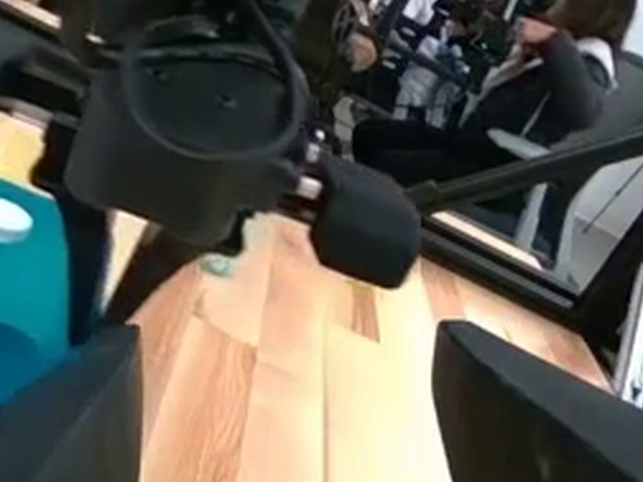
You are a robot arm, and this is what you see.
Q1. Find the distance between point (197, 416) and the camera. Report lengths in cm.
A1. Around 41.6 centimeters.

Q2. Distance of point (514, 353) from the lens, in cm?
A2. Somewhere near 9.6 centimeters.

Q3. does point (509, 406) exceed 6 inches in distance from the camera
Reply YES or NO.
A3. NO

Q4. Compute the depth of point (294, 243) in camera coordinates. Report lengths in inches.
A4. I'd estimate 26.9 inches.

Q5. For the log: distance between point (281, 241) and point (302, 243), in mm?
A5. approx 24 millimeters

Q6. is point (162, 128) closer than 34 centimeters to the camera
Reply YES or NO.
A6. YES

